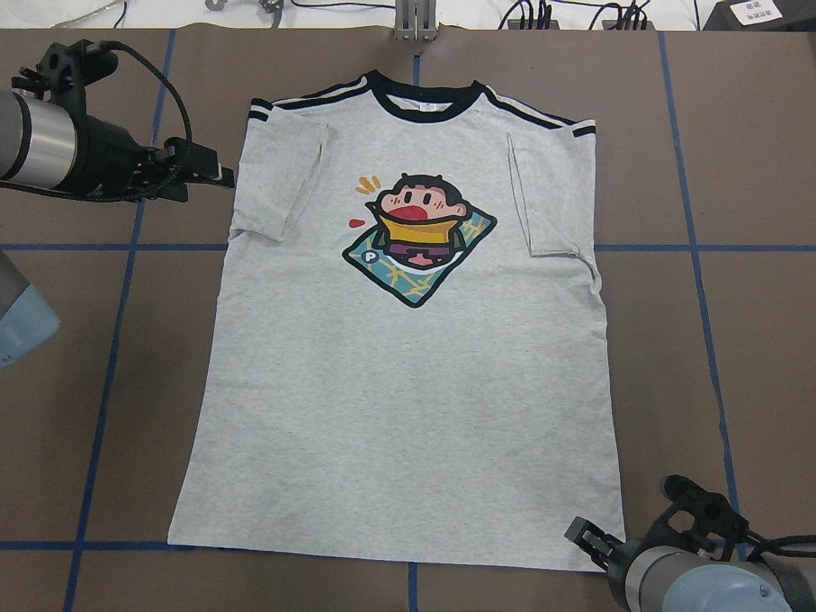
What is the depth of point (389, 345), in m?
0.85
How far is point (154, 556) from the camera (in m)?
0.75
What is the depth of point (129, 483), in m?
0.78
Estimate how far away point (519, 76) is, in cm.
101.8
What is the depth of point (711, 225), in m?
0.92
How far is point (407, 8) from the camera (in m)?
0.97
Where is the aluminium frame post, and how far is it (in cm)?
(416, 20), 99.2 cm
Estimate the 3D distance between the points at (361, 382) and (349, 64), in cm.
53.6
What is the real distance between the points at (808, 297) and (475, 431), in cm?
51.0
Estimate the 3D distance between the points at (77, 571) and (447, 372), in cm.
50.1
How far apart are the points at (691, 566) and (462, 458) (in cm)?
35.9
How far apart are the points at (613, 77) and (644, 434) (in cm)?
57.9
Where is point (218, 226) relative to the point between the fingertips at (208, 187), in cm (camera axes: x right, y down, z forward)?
-5.0, 1.7, 18.0
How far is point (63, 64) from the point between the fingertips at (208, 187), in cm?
18.8
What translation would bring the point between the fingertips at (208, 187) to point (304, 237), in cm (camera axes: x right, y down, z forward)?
7.6, 3.3, 17.5
